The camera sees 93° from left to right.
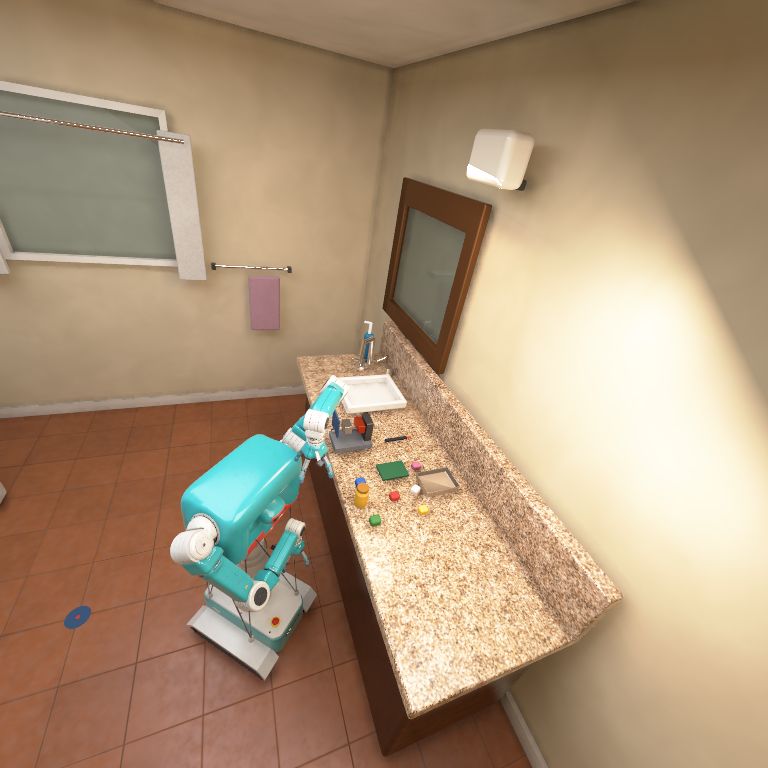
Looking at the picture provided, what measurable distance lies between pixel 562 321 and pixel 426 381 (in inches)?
35.56

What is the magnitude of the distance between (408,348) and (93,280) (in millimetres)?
2305

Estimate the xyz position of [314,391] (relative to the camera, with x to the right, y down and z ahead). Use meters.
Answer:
(-0.436, 0.047, 2.253)

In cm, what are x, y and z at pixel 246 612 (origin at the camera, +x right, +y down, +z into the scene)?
(-68.0, 113.0, 177.7)

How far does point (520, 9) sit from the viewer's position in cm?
122.7

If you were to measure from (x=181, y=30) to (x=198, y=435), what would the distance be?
2.665 metres

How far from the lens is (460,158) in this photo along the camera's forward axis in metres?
1.857

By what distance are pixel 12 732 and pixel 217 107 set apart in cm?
333.3

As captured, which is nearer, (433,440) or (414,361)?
(433,440)

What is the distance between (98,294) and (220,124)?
1.484 metres

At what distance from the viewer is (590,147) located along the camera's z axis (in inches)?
47.16

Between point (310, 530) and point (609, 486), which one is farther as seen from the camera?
point (310, 530)

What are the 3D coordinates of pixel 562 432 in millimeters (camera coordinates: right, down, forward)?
(689, 187, 1387)

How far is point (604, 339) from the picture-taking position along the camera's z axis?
120.1 cm

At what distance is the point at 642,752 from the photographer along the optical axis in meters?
1.182

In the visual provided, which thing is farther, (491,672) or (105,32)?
(105,32)

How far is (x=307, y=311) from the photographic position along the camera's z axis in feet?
10.707

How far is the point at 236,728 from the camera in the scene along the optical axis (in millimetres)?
1603

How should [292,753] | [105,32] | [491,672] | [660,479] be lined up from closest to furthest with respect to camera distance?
[660,479], [491,672], [292,753], [105,32]

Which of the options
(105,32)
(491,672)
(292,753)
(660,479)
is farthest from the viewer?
(105,32)

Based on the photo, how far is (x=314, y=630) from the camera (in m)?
1.967

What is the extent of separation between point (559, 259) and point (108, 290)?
2.981 m

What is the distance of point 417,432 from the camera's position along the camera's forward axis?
6.813 ft
